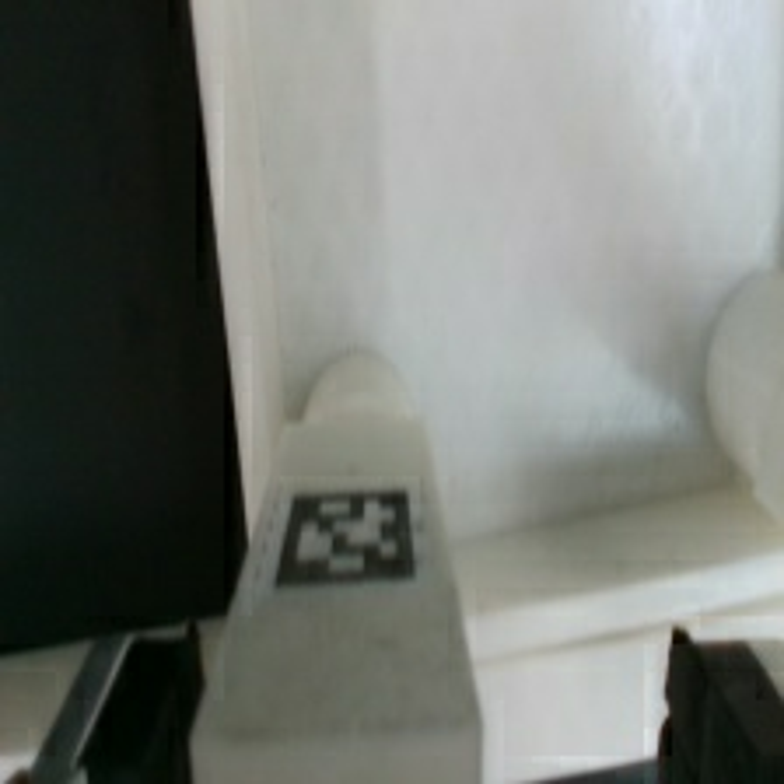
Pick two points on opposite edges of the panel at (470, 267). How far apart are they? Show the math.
Physical size ≈ 13.1 cm
Edges: (278, 267), (754, 267)
Apparent size = 754 − 278 = 476 px
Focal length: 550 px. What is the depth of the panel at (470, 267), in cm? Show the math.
Depth = focal length × physical size ÷ apparent size = 550 × 13.1 ÷ 476 = 15.1 cm
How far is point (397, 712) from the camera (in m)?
0.064
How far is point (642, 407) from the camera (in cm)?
15.8
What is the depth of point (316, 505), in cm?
9.6
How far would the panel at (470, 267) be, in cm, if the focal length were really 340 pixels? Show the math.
Depth = focal length × physical size ÷ apparent size = 340 × 13.1 ÷ 476 = 9.4 cm
